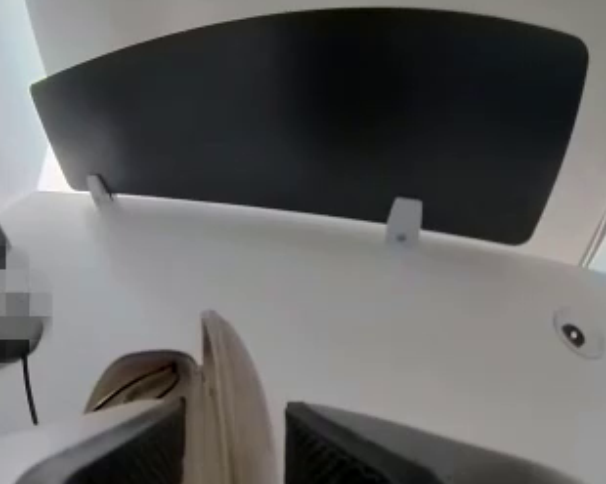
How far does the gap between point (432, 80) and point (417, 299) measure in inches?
8.58

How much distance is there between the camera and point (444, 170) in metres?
0.319

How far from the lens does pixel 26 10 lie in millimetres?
425

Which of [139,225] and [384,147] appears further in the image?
[139,225]

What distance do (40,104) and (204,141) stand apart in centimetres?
36.8

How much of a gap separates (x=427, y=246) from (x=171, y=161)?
37.3 centimetres

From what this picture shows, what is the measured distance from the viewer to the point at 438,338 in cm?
27.2

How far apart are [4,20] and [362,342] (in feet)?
3.319

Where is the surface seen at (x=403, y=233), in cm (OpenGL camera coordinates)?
(12.4, 1.1, -36.7)

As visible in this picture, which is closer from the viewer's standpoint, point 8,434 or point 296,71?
point 8,434

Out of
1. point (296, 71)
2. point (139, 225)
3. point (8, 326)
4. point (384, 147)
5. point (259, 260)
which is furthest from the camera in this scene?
point (139, 225)

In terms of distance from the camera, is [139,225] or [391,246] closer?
[391,246]

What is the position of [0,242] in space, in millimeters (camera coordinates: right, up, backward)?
(-514, 3, -346)

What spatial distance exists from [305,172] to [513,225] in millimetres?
257

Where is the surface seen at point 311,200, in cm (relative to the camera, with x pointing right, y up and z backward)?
(1.2, 5.4, -38.5)

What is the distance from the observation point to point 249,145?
359mm

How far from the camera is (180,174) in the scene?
1.351ft

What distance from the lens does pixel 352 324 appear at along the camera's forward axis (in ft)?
0.931

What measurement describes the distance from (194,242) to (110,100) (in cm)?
25.6

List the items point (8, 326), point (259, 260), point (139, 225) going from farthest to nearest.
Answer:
1. point (139, 225)
2. point (259, 260)
3. point (8, 326)

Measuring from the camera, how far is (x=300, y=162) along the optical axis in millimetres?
357

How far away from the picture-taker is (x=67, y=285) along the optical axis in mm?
309

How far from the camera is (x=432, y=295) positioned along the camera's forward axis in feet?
1.025
